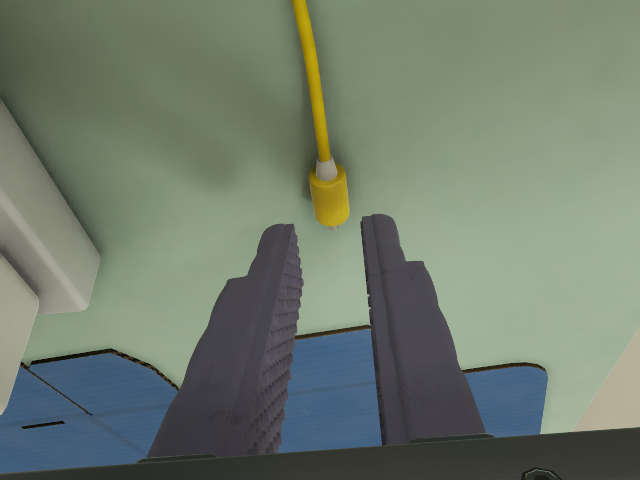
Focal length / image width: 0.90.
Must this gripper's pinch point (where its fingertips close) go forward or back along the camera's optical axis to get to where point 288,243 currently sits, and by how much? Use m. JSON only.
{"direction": "back", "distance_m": 0.022}

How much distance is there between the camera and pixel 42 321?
0.987ft

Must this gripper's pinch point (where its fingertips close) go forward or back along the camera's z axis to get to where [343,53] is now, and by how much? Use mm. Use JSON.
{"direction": "back", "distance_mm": 24}

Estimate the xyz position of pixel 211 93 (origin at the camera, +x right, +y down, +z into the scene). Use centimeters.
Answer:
(-3.6, -4.9, 19.5)

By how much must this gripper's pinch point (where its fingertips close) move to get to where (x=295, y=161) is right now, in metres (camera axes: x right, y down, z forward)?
(-0.013, -0.034, 0.012)

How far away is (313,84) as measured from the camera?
18.6 centimetres

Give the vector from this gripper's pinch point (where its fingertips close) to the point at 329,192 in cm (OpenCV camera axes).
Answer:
(-0.1, -2.1, 0.5)

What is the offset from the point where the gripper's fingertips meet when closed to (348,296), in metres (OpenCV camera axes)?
(0.010, 0.025, 0.084)

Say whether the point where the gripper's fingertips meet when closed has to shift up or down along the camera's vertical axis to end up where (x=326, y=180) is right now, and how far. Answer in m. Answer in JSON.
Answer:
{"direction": "up", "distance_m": 0.026}

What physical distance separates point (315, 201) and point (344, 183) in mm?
14

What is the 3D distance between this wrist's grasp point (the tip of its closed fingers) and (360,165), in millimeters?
37

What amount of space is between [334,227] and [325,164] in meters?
0.035

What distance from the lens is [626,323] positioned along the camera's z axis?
1.059ft

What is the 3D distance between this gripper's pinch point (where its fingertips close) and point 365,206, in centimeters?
4.0

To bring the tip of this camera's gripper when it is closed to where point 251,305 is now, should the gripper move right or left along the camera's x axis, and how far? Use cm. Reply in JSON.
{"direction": "left", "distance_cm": 2.1}

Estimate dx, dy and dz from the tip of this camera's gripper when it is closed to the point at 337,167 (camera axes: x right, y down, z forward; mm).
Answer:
(2, -31, 9)

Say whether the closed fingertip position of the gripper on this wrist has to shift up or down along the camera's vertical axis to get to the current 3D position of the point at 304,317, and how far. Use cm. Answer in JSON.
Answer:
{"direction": "down", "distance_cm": 3.7}

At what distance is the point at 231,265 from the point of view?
0.269 metres

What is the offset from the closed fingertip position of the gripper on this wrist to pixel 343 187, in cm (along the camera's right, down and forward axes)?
(0.5, -2.3, 0.8)

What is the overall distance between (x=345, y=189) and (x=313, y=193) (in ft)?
0.040
